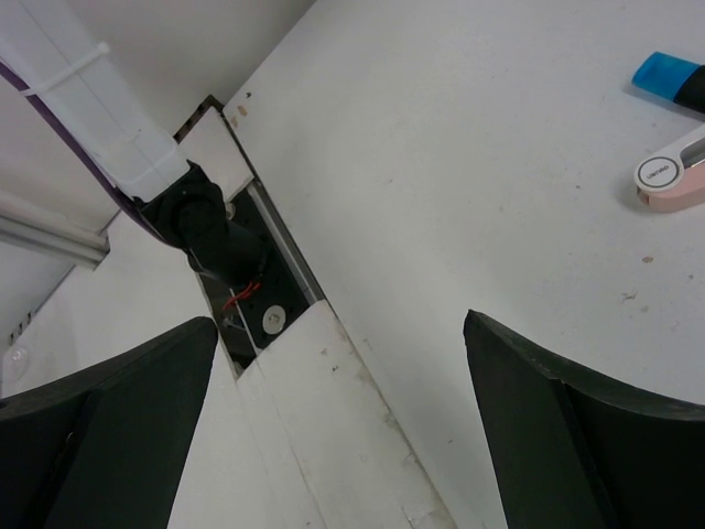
Operator: The spot at x=132, y=445 or the spot at x=669, y=19: which one is farther away from the camera?
Robot: the spot at x=669, y=19
Operator: How far does the camera sit from the spot at x=570, y=353?
Robot: 284 millimetres
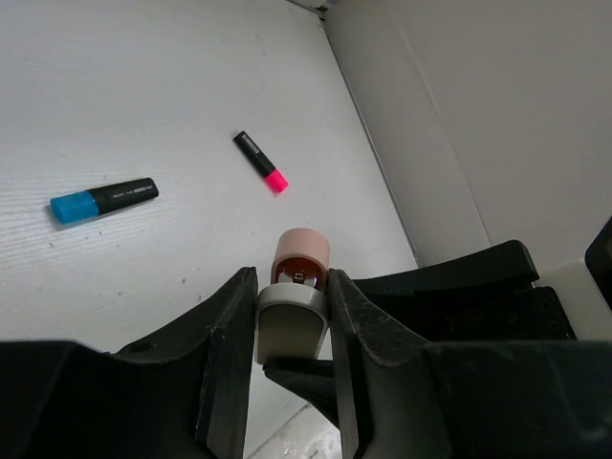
Operator: The spot at x=519, y=316 or the spot at x=448, y=206: which one is farther away from the camera?
Robot: the spot at x=448, y=206
Operator: How far does the camera sit from the spot at x=310, y=33?
Robot: 815 millimetres
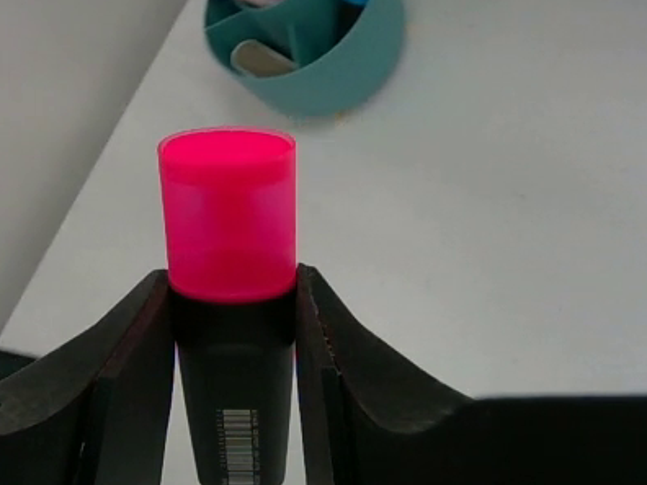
Operator: The spot at x=126, y=374 or the spot at x=381, y=288: which one is farther away from the camera?
Robot: the spot at x=381, y=288
Operator: How far does the camera sit from the spot at x=4, y=185?
Robot: 607 millimetres
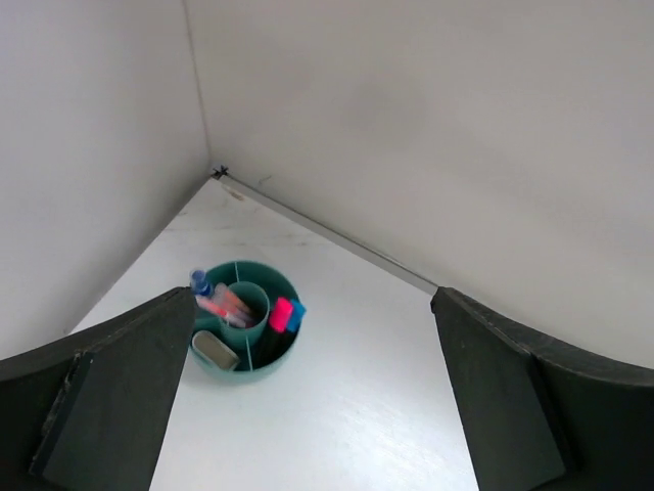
Operator: The spot at x=445, y=312 or the spot at x=393, y=219: which one is farther away from the camera?
Robot: the spot at x=393, y=219
Operator: How far does the camera sit from the spot at x=219, y=52?
Robot: 529 millimetres
